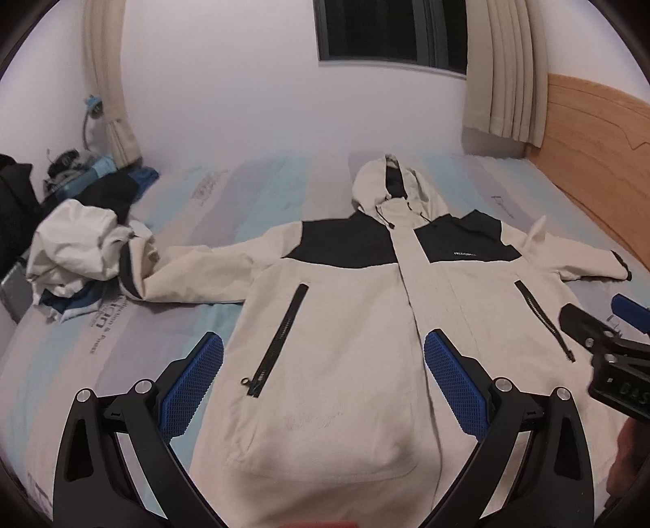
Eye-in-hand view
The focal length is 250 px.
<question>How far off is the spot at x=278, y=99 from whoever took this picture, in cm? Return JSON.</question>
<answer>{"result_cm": 83.4}</answer>
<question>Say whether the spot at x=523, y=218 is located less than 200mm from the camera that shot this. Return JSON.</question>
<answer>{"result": false}</answer>
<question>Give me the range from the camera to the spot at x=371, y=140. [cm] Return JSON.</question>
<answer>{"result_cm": 93.8}</answer>
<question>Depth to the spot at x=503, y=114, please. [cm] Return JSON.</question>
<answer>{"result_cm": 67.6}</answer>
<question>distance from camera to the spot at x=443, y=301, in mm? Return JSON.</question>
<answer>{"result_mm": 321}</answer>
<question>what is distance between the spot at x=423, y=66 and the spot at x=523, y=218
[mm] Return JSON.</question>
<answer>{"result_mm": 728}</answer>
